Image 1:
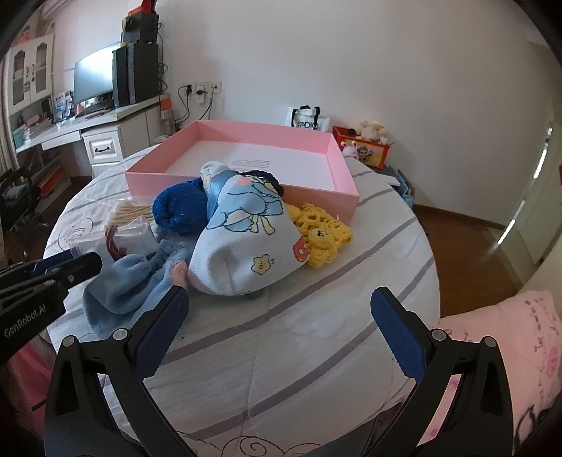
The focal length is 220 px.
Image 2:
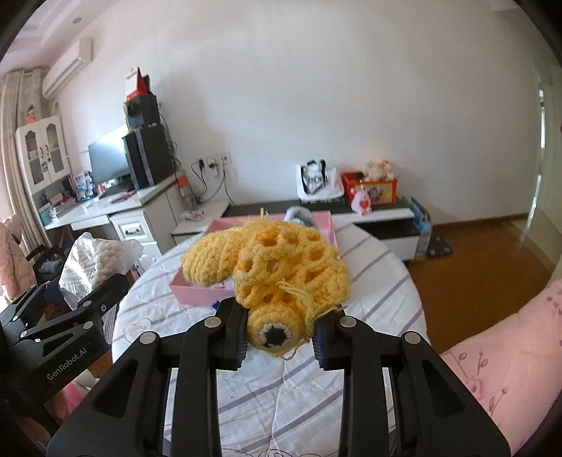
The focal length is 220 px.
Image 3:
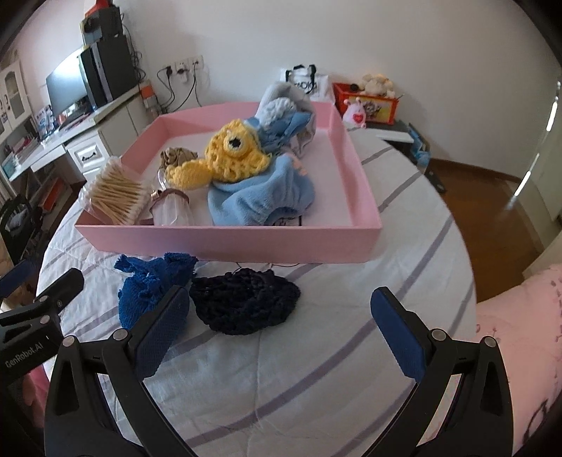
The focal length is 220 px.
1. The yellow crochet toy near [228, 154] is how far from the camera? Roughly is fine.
19 centimeters
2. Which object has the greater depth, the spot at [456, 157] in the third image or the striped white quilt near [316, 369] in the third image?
the spot at [456, 157] in the third image
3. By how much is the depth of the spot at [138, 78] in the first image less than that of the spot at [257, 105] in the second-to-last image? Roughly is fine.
40 centimeters
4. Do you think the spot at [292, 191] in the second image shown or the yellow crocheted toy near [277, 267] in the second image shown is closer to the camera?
the yellow crocheted toy near [277, 267] in the second image shown
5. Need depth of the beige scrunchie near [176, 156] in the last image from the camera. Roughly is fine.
25 centimeters
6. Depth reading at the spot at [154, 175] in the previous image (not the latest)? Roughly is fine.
123 centimeters
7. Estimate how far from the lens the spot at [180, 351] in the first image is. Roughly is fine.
13 centimeters
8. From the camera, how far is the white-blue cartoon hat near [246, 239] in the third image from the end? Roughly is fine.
14 centimeters
